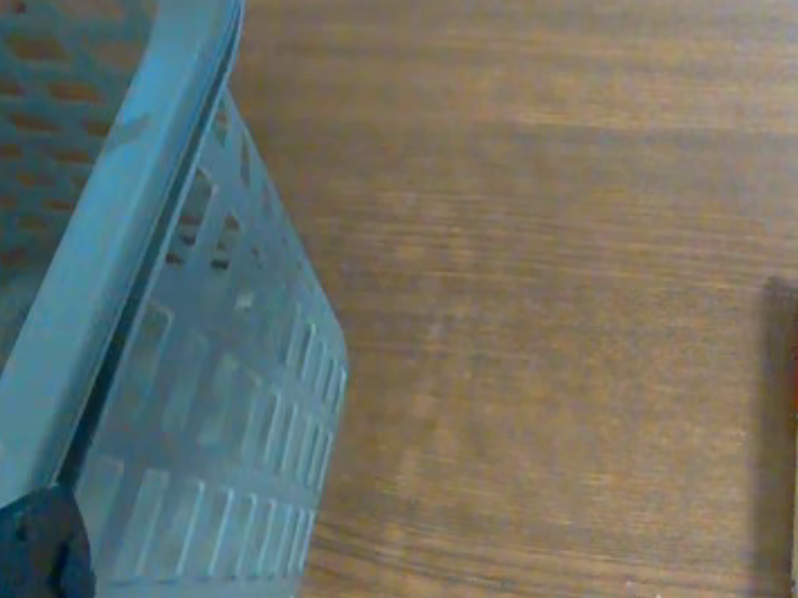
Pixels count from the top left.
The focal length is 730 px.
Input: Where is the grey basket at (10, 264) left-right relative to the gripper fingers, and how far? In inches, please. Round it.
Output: left 10
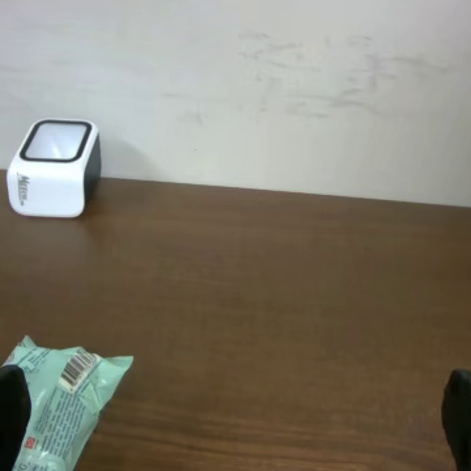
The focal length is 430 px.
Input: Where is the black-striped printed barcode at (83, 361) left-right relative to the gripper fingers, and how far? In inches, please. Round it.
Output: left 4
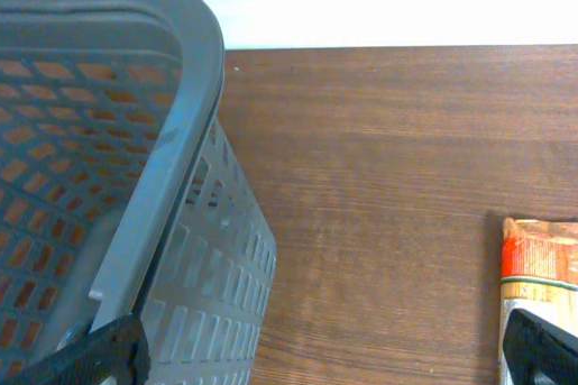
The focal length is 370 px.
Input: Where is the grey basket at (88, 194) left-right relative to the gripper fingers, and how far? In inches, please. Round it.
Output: left 11
